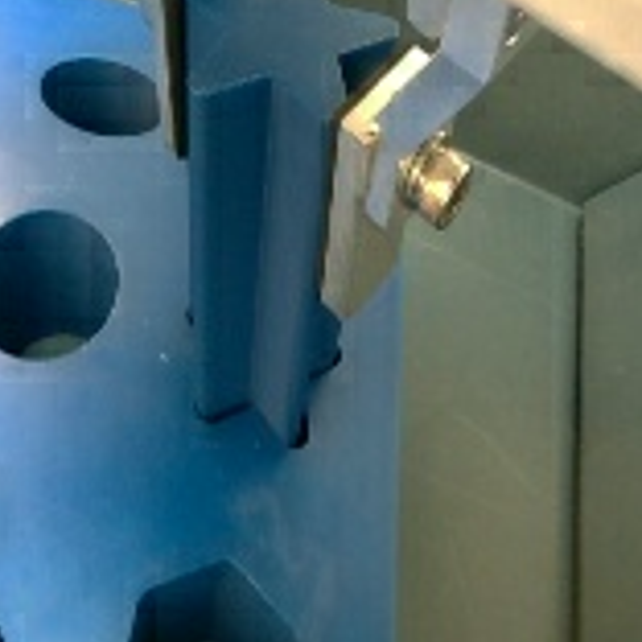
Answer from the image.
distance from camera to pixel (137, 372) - 16.3 centimeters.
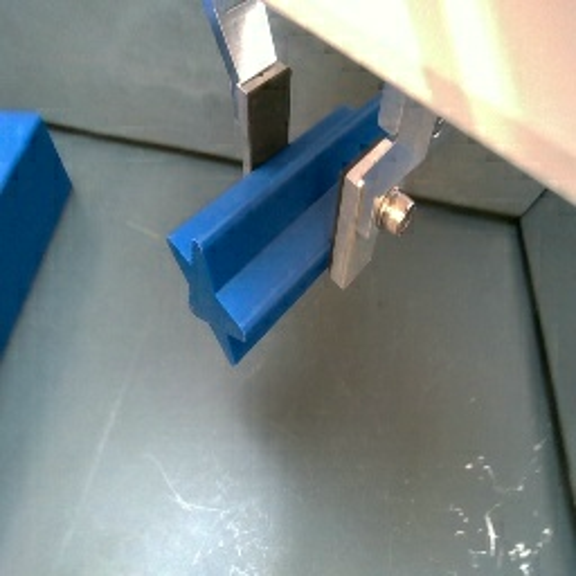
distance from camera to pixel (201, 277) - 12.5 centimeters.
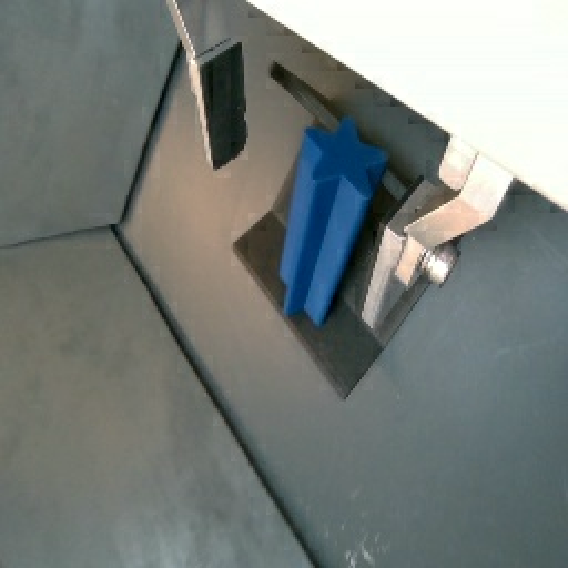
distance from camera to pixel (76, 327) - 36.0 centimeters.
